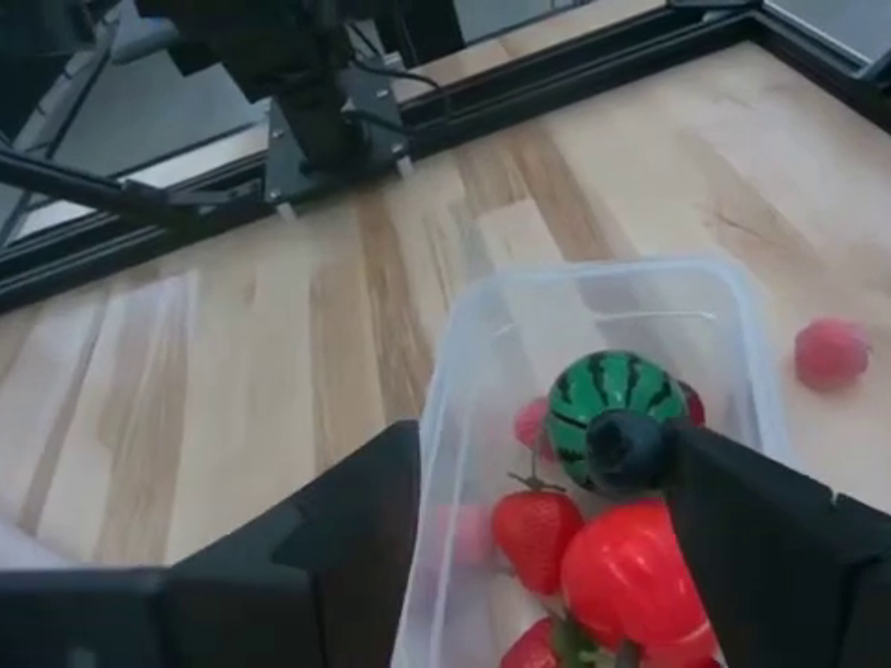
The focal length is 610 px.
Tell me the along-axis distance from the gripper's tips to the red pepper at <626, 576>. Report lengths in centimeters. roughly 6.7 centimeters
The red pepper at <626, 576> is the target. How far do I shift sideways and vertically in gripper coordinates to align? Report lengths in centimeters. right: 3.8 centimeters / down: 9.2 centimeters
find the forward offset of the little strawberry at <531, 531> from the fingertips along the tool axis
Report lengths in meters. roughly 0.103 meters
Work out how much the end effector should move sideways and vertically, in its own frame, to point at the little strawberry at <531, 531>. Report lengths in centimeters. right: 0.8 centimeters / down: 10.2 centimeters
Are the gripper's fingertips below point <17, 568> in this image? no
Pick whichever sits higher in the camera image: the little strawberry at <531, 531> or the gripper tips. the gripper tips
